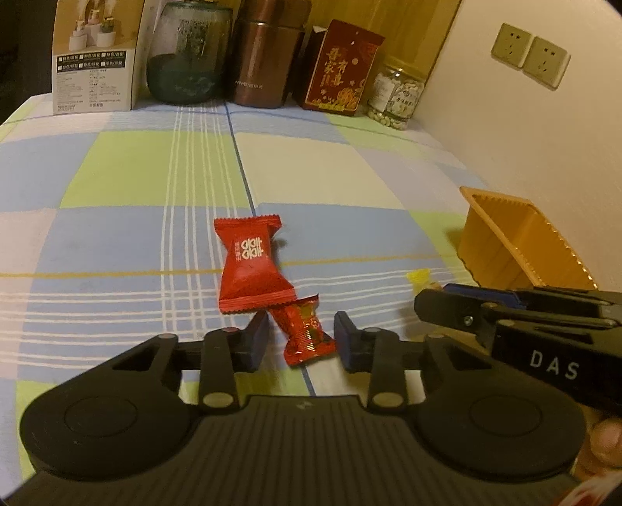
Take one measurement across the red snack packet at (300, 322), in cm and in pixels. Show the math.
Real size ~ 3.6 cm
Endpoints: (293, 301), (312, 358)
Size in pixels = sqrt((312 - 293)**2 + (358 - 301)**2) = 60 px
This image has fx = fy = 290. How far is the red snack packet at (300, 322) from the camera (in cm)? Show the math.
Depth = focal length * real size / size in pixels = 290 * 3.6 / 60 = 17.4 cm
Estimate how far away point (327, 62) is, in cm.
40.5
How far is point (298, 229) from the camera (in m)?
0.24
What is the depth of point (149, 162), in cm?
25.6
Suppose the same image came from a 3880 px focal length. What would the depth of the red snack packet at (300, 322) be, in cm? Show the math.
Depth = focal length * real size / size in pixels = 3880 * 3.6 / 60 = 232.8 cm
